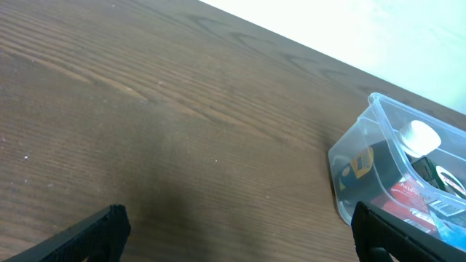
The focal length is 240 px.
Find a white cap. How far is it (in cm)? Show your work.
Location: (419, 138)
Endpoints: (408, 124), (428, 153)
Apparent size = √((428 - 408)² + (153 - 124)²) = 35 px
Actual size ≈ 3.1 cm
Depth = focal length × actual size / apparent size = 240 × 3.1 / 35 = 21.3 cm
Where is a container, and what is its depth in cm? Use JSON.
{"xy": [406, 197], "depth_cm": 20.6}
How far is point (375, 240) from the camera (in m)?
0.080
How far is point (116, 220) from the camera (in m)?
0.087
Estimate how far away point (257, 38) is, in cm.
49.4
